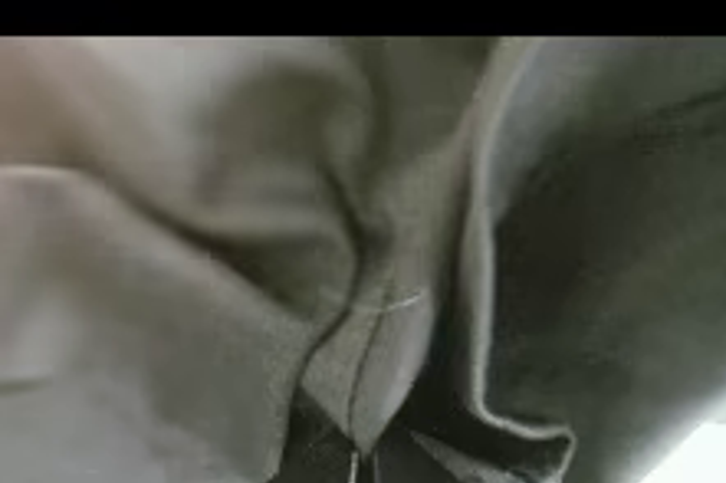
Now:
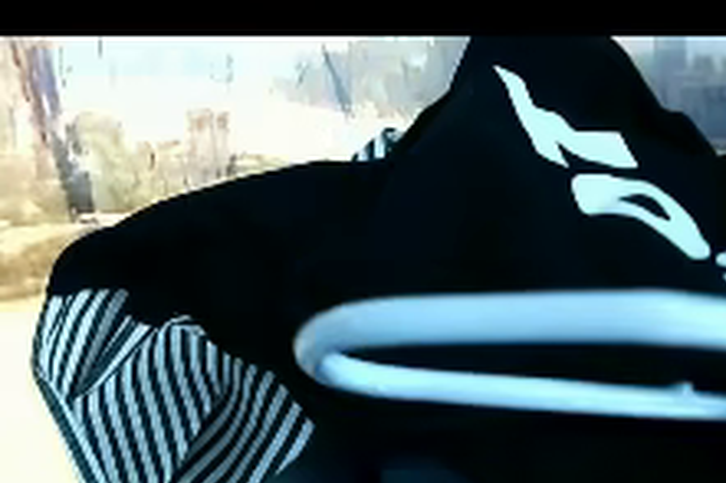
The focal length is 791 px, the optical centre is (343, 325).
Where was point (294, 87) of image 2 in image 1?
out of view
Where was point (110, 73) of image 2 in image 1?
out of view
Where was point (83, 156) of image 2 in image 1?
out of view
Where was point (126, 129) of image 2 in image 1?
out of view
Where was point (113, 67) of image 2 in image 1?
out of view
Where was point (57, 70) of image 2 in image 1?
out of view
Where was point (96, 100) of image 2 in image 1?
out of view
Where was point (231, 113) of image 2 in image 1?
out of view
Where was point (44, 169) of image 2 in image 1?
out of view
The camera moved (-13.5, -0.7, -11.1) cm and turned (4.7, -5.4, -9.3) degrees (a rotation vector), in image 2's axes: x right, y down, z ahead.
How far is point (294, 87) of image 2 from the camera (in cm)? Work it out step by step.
Match in image 1: out of view, so can't triangulate
Depth ≈ 36.3 cm
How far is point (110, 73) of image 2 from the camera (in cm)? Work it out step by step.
Match in image 1: out of view, so can't triangulate
Depth ≈ 33.1 cm
